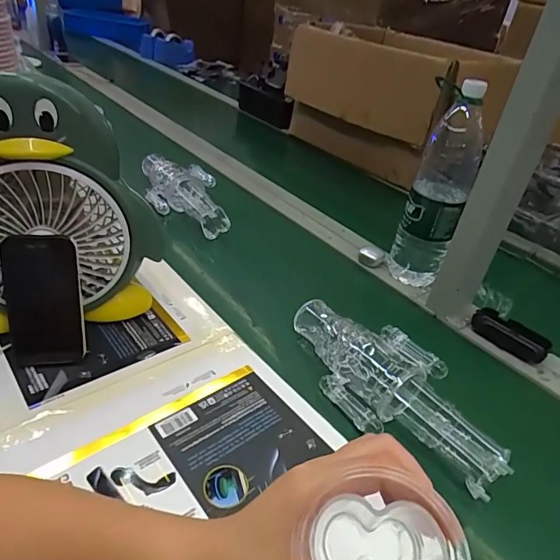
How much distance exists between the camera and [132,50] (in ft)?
8.313

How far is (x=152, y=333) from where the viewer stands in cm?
59.0

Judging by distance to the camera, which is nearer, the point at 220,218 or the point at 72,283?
the point at 72,283

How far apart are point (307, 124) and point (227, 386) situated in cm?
87.1

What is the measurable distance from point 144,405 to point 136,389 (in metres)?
0.023

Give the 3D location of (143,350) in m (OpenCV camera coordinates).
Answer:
(-0.172, 0.088, 0.559)

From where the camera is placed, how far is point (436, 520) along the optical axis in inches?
7.65

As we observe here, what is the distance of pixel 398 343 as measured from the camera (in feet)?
1.805

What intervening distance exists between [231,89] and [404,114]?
2.711 ft

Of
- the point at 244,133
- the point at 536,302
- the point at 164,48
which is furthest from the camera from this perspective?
the point at 164,48

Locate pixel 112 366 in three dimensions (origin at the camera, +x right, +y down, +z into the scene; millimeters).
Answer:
(-202, 104, 536)

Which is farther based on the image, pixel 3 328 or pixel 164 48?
pixel 164 48

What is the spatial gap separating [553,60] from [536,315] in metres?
0.593

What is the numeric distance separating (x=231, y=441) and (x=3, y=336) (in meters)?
0.316

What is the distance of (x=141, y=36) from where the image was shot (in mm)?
2192

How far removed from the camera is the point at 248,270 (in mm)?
863

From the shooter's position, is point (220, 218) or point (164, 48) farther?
point (164, 48)

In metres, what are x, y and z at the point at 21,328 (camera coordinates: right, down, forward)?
(-0.361, 0.067, 0.622)

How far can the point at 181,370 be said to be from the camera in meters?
0.542

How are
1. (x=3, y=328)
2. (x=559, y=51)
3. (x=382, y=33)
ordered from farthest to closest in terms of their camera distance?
1. (x=382, y=33)
2. (x=3, y=328)
3. (x=559, y=51)

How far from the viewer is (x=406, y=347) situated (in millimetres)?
544

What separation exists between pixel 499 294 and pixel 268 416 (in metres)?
0.663

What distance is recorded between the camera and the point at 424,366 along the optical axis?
0.527 meters
